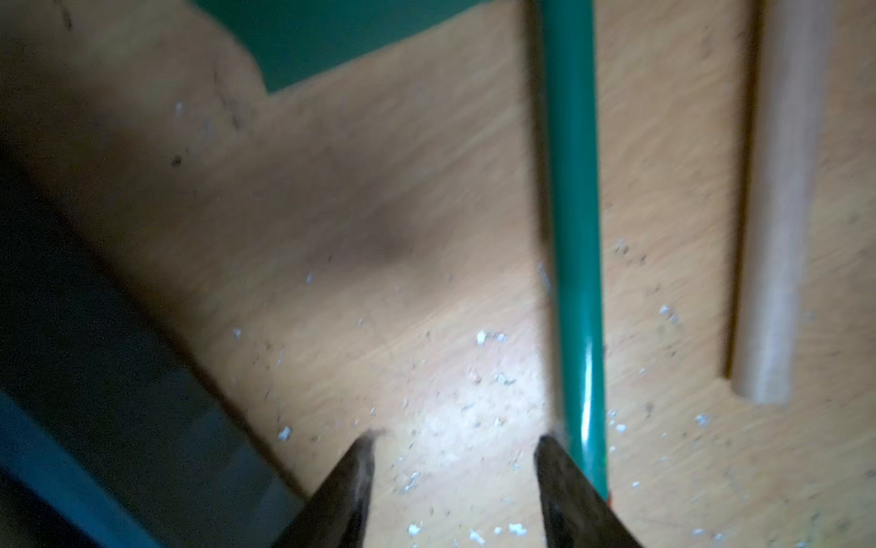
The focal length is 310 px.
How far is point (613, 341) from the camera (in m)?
0.159
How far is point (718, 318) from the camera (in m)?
0.160
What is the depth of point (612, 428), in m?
0.169
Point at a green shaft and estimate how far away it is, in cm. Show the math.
Location: (579, 139)
Endpoints: (556, 250), (599, 248)
Size in pixels = √((599 - 556)² + (250 - 248)²) = 43 px
Real size ≈ 1.8 cm
Depth = focal length × real size / size in pixels = 310 × 1.8 / 43 = 13.0 cm
